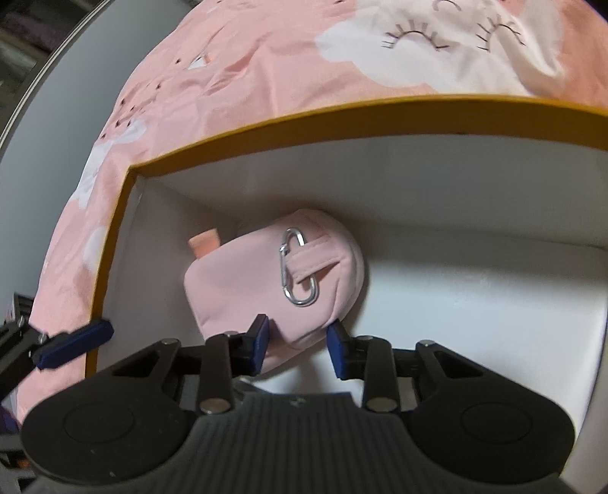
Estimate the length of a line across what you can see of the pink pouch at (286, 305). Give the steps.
Real size: about 6.9 cm
Edge pixels: (255, 231), (304, 349)
Size in the image = sqrt((304 - 255)^2 + (349 - 231)^2) = 128 px
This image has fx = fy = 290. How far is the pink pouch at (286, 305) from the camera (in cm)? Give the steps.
Depth = focal length * real size / size in the image = 290 * 6.9 / 128 = 15.6 cm
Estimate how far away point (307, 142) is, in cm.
9.5
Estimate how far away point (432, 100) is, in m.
0.06
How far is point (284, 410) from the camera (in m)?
0.05
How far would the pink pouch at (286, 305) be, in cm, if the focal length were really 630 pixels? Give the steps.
Depth = focal length * real size / size in the image = 630 * 6.9 / 128 = 34.0 cm
